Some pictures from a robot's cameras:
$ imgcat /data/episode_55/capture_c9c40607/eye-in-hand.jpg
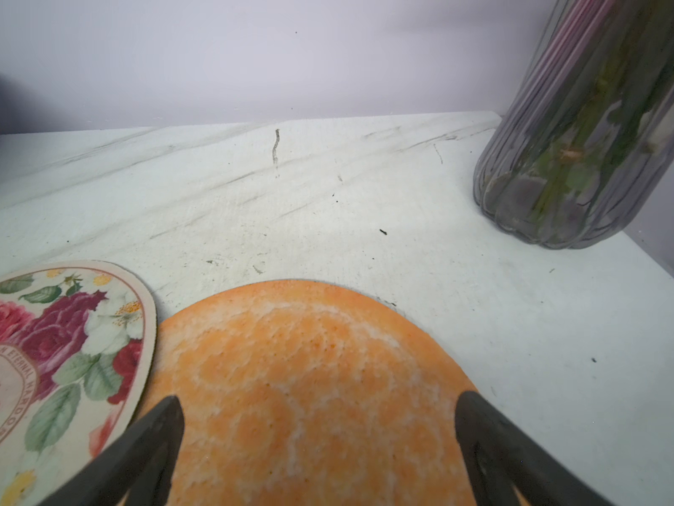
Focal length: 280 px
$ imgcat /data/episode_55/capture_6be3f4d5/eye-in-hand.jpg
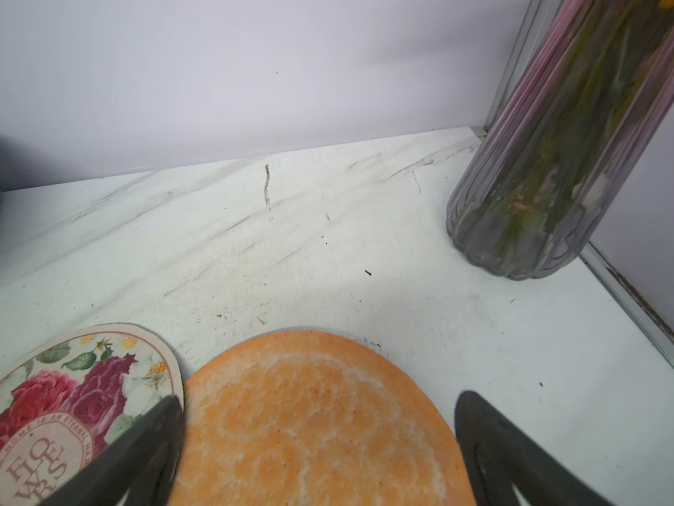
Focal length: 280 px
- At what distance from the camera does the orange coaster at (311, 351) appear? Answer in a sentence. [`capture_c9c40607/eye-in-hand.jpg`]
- Measured from the camera, the orange coaster at (311, 351) is 16.3 cm away.
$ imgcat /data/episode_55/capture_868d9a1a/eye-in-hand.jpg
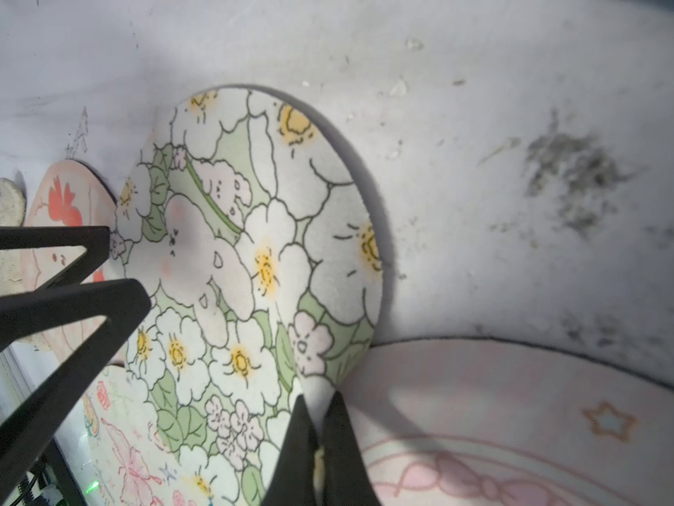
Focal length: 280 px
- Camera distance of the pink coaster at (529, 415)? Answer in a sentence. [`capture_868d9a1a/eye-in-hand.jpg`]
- By my estimate, the pink coaster at (529, 415) is 7.9 cm from the camera.
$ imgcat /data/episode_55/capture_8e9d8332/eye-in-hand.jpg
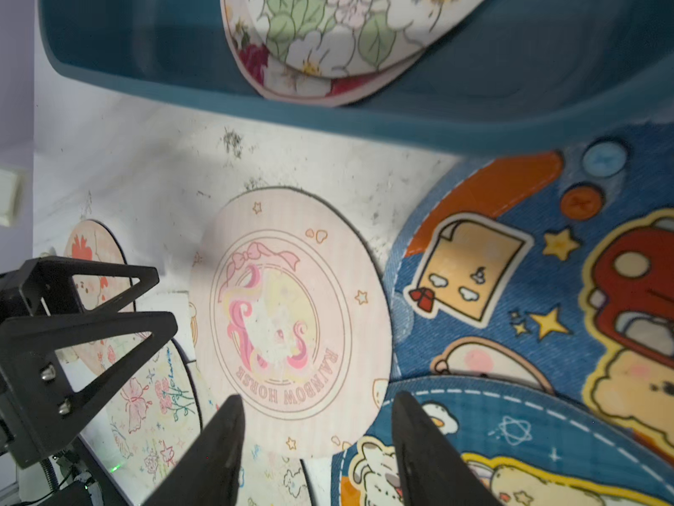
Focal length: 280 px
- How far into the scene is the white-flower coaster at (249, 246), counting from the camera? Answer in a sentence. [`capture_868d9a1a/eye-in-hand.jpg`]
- The white-flower coaster at (249, 246) appears at a camera distance of 10.7 cm.
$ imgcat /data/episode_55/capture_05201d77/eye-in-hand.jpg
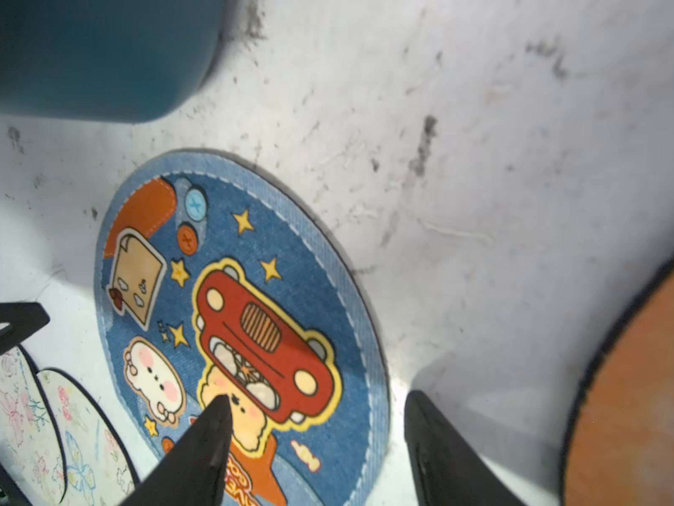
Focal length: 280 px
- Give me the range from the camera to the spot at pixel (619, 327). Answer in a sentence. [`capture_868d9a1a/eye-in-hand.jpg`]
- The spot at pixel (619, 327) is at a depth of 6.8 cm.
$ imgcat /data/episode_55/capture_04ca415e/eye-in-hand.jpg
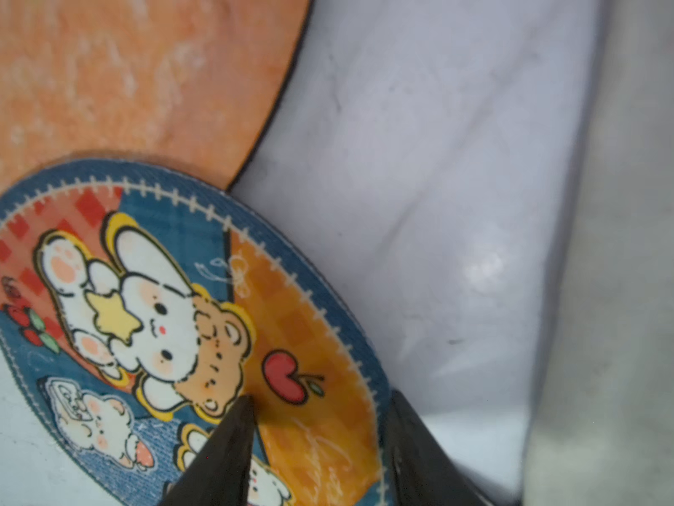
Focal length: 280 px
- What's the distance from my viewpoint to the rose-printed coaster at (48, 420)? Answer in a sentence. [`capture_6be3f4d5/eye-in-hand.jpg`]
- The distance from the camera to the rose-printed coaster at (48, 420) is 18.7 cm.
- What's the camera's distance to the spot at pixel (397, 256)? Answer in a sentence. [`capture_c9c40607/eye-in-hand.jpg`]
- From where the picture was taken, the spot at pixel (397, 256) is about 22.0 cm away.
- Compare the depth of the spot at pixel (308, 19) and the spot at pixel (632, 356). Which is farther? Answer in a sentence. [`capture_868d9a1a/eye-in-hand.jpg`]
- Ranking the spot at pixel (308, 19) and the spot at pixel (632, 356) by depth, the farther comes out as the spot at pixel (308, 19).
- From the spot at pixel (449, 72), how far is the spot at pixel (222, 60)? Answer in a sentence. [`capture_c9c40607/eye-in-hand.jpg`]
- From the spot at pixel (449, 72) to the spot at pixel (222, 60) it is 28.8 cm.
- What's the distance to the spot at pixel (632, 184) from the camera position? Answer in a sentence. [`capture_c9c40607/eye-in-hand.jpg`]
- Looking through the camera, the spot at pixel (632, 184) is about 19.7 cm away.
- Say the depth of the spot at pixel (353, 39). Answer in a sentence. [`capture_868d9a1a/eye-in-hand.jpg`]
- The spot at pixel (353, 39) is at a depth of 8.3 cm.
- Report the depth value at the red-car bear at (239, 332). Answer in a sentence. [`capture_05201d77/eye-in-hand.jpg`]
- Along the camera's viewing axis, the red-car bear at (239, 332) is 12.5 cm out.
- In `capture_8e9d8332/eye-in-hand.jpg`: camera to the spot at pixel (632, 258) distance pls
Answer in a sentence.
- The distance between the lens and the spot at pixel (632, 258) is 12.2 cm.
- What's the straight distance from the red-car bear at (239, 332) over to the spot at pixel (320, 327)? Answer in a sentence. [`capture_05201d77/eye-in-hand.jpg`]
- The real-world distance between the red-car bear at (239, 332) and the spot at pixel (320, 327) is approximately 4.2 cm.
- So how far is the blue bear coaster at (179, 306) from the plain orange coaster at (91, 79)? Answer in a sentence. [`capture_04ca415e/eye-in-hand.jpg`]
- The straight-line distance between the blue bear coaster at (179, 306) and the plain orange coaster at (91, 79) is 6.4 cm.
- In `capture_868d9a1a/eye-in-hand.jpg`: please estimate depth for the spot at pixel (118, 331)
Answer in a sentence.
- Seen from the camera, the spot at pixel (118, 331) lies at a depth of 10.0 cm.
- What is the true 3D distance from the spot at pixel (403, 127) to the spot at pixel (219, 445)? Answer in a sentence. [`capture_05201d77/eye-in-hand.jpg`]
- The distance of the spot at pixel (403, 127) from the spot at pixel (219, 445) is about 10.4 cm.
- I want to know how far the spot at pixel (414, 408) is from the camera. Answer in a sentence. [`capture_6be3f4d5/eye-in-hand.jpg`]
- The z-distance from the camera to the spot at pixel (414, 408) is 19.6 cm.
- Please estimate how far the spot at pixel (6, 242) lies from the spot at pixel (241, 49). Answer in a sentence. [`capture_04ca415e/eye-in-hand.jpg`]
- The 3D distance between the spot at pixel (6, 242) and the spot at pixel (241, 49) comes to 10.6 cm.
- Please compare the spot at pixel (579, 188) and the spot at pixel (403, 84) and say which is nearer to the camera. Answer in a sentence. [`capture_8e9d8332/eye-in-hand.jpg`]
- From the camera's viewpoint, the closer of the spot at pixel (579, 188) and the spot at pixel (403, 84) is the spot at pixel (579, 188).
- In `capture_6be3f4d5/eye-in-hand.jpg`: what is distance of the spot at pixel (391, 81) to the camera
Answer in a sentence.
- Measured from the camera, the spot at pixel (391, 81) is 37.6 cm away.
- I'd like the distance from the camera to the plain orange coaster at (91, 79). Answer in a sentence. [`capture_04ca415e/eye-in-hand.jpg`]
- From where the picture was taken, the plain orange coaster at (91, 79) is about 7.1 cm away.
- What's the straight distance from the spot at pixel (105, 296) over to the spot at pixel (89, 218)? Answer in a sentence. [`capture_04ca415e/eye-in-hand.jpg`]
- The direct distance between the spot at pixel (105, 296) and the spot at pixel (89, 218) works out to 2.6 cm.
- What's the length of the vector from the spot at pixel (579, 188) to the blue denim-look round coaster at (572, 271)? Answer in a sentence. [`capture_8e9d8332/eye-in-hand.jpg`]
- Going straight from the spot at pixel (579, 188) to the blue denim-look round coaster at (572, 271) covers 3.3 cm.
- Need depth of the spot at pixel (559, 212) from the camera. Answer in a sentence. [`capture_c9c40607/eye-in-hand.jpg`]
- The distance from the camera to the spot at pixel (559, 212) is 21.2 cm.
